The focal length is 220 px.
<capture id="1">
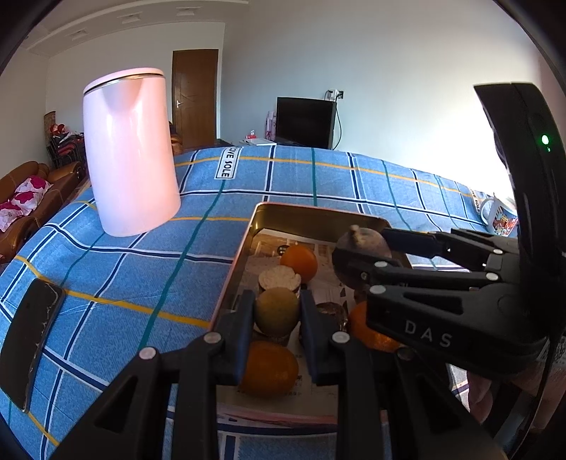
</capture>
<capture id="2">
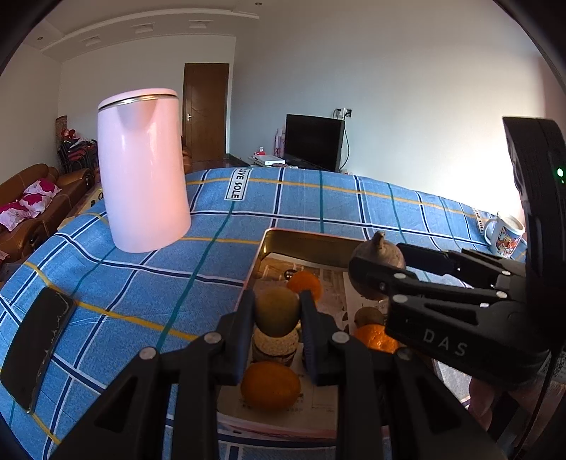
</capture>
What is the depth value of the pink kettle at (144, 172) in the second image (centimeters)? 21.8 cm
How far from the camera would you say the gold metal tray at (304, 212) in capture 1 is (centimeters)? 23.4 cm
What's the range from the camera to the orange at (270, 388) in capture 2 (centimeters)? 11.0 cm
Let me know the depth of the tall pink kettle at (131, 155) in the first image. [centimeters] 19.9 cm
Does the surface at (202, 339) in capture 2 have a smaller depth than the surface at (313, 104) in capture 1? yes
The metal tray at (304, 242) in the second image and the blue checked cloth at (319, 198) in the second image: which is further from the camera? the blue checked cloth
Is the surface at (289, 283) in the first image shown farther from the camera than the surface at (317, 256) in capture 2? no
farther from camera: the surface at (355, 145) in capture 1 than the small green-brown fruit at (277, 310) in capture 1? yes
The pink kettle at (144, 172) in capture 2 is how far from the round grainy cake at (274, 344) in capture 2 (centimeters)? 23.8 cm
